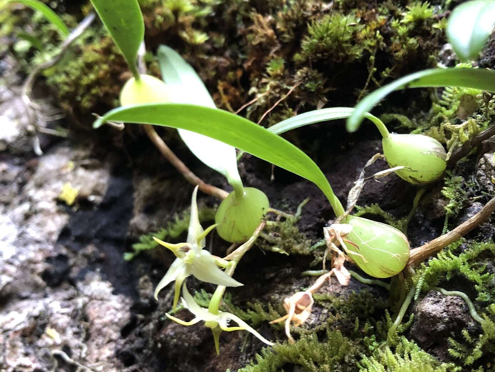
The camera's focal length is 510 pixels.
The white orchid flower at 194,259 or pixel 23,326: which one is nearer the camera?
The white orchid flower at 194,259 is closer to the camera.
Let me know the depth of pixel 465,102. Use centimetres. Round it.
Roughly 11 centimetres.
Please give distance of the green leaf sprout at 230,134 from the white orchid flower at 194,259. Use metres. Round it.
approx 0.02 metres
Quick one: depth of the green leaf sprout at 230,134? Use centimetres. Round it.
Depth: 9 centimetres.
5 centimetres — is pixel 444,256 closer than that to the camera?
no
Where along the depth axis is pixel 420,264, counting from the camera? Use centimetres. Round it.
The depth is 9 centimetres.
